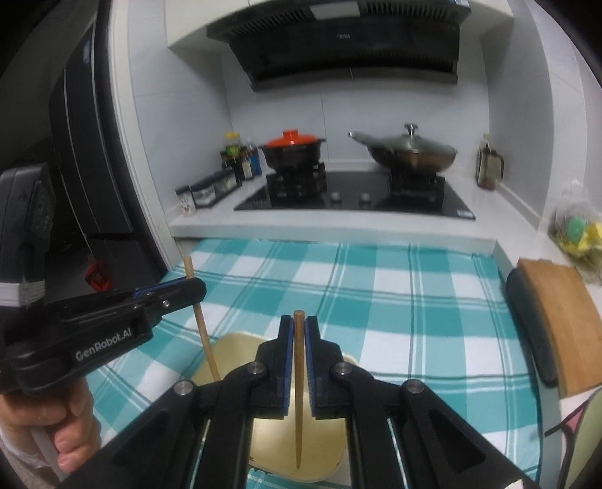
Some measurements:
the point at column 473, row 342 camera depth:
286 mm
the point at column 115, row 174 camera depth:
605 mm
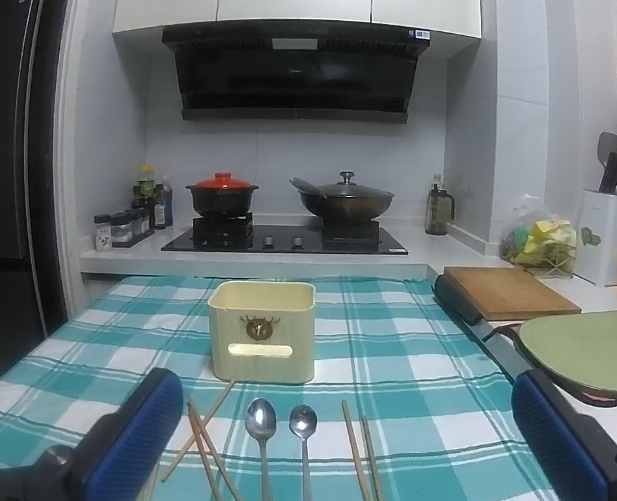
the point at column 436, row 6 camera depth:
1097 mm
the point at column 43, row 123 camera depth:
911 mm
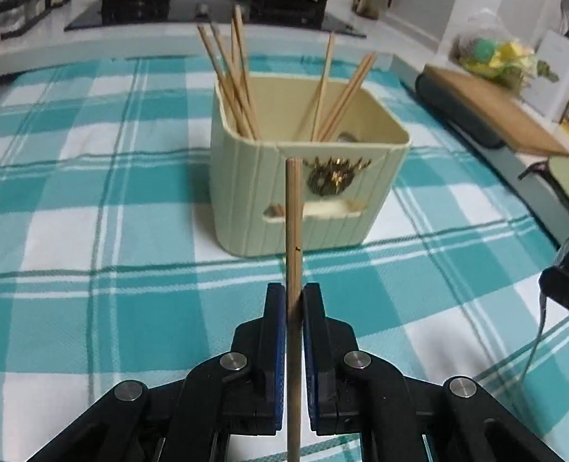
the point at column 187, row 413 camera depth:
60 mm
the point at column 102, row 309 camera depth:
247 mm
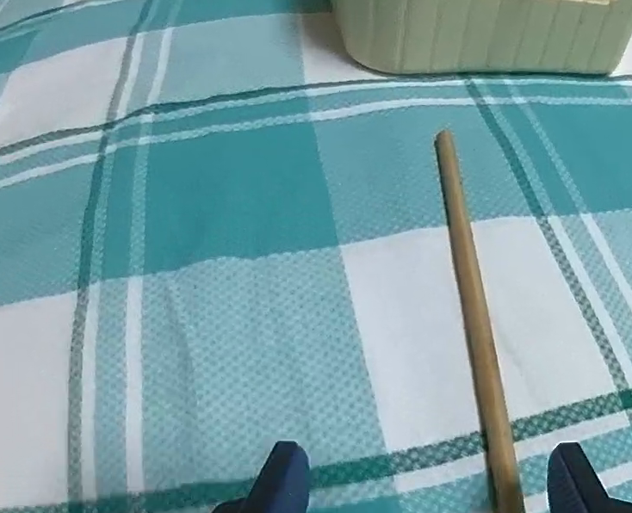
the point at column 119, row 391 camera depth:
156 mm
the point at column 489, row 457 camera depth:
136 mm
